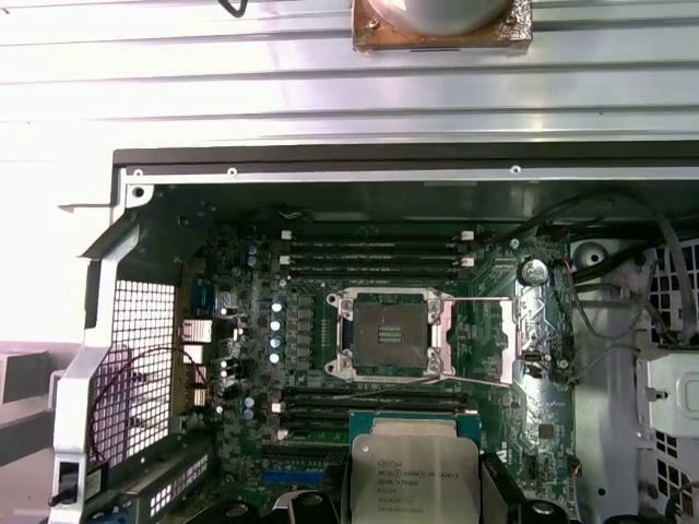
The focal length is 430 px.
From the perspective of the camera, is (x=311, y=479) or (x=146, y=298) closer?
(x=146, y=298)

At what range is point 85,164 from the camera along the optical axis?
0.219 metres

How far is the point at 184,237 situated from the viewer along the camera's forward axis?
0.287 metres

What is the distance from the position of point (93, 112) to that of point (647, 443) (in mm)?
549

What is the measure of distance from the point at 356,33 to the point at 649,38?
249 millimetres

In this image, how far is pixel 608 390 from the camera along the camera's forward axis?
0.336 meters

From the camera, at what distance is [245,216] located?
0.338 meters

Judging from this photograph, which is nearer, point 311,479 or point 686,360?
point 686,360

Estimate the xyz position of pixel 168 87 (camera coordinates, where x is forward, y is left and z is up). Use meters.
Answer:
(0.393, 0.164, 0.165)

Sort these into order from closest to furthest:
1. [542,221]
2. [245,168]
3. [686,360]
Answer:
[245,168]
[686,360]
[542,221]

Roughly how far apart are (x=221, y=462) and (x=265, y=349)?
0.319 ft

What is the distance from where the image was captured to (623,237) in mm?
344

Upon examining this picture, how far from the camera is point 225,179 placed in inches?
8.33

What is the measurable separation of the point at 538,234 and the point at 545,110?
11.5 centimetres

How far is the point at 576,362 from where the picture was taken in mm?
331

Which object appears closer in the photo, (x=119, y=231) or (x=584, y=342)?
(x=119, y=231)

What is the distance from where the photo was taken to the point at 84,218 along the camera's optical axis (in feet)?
0.721

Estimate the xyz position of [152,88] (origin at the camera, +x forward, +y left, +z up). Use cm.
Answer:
(39.4, 18.0, 16.5)

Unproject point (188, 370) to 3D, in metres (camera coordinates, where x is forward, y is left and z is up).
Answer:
(0.337, 0.124, -0.080)

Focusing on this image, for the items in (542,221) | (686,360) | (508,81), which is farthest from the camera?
(508,81)

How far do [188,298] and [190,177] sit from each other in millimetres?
154

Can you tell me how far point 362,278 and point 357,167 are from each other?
0.150 metres

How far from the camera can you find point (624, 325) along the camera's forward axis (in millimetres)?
340
